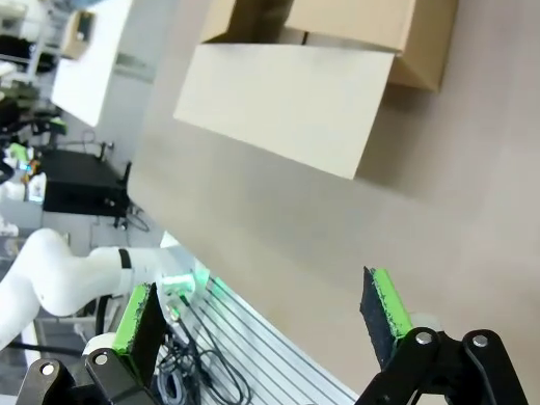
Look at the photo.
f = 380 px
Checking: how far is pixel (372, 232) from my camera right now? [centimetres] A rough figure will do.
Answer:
44
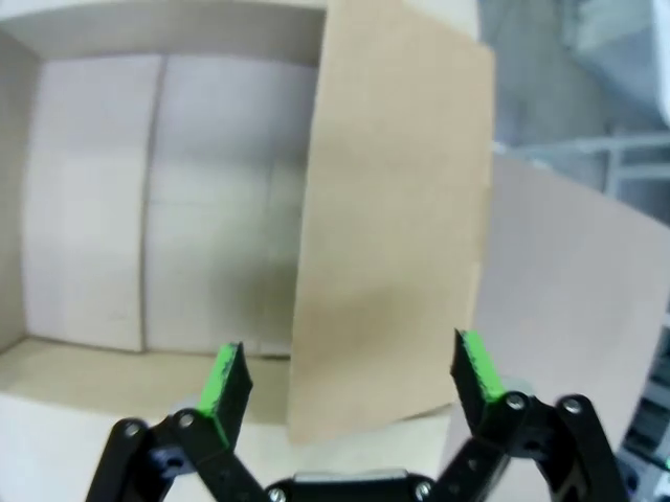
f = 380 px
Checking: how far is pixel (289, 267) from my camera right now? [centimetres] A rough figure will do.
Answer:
30
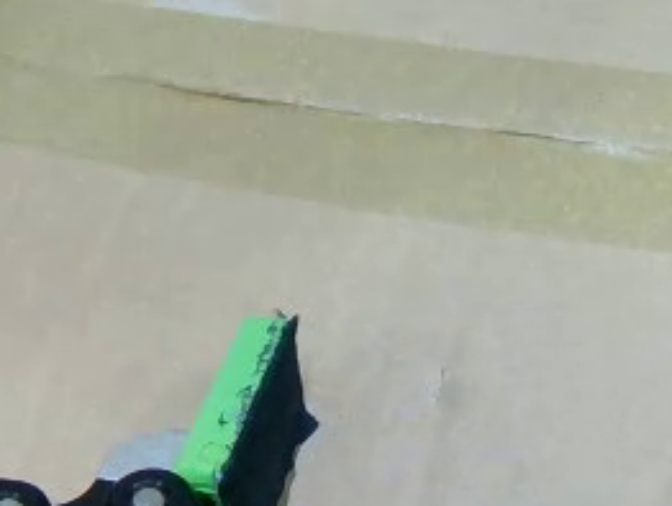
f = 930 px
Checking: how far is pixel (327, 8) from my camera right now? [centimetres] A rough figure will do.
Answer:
22
